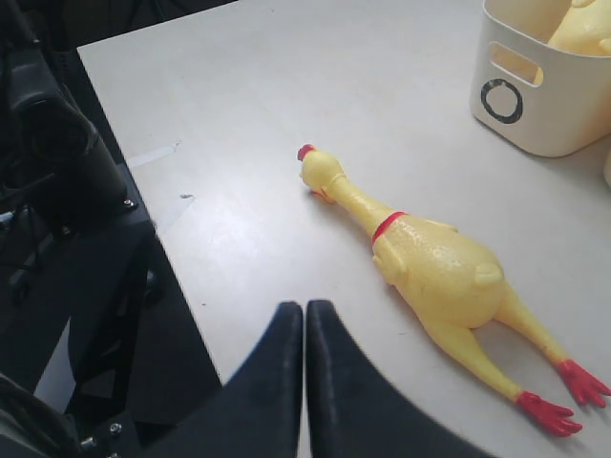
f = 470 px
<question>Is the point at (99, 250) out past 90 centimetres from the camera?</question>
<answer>No.</answer>
